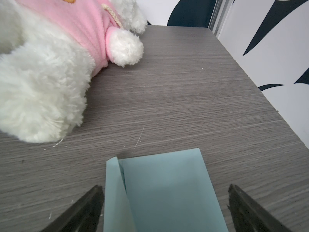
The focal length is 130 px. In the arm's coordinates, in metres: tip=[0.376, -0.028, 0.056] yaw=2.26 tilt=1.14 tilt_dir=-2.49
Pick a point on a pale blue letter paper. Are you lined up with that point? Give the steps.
Pale blue letter paper: at (170, 200)
Going straight down, the gripper lands at: (165, 200)
Error right in the image ≈ 0.004 m
Error up in the image ≈ 0.000 m
Image right, in the arm's axes = (cos(yaw), sin(yaw)) = (cos(2.26), sin(2.26)) = (-0.636, 0.772)
Image up, in the arm's axes = (-sin(yaw), cos(yaw)) = (-0.772, -0.636)
Move = error right * image right + error up * image up = 0.004 * (-0.636, 0.772) + 0.000 * (-0.772, -0.636) = (-0.003, 0.003) m
Target = tip + move = (0.376, -0.028) + (-0.003, 0.003) = (0.373, -0.025) m
Length of the move = sqrt((-0.003)^2 + 0.003^2) = 0.004 m
Lined up (within 0.02 m)? 0.004 < 0.02, so yes
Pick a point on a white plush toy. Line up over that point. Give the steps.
White plush toy: at (35, 90)
Going straight down, the gripper lands at: (165, 200)
Error right in the image ≈ -0.106 m
Error up in the image ≈ 0.057 m
Image right, in the arm's axes = (cos(yaw), sin(yaw)) = (cos(2.26), sin(2.26)) = (-0.636, 0.772)
Image up, in the arm's axes = (-sin(yaw), cos(yaw)) = (-0.772, -0.636)
Move = error right * image right + error up * image up = -0.106 * (-0.636, 0.772) + 0.057 * (-0.772, -0.636) = (0.023, -0.118) m
Target = tip + move = (0.376, -0.028) + (0.023, -0.118) = (0.399, -0.146) m
Length of the move = sqrt(0.023^2 + (-0.118)^2) = 0.120 m
Lined up before the move (within 0.02 m)? 0.120 >= 0.02, so no
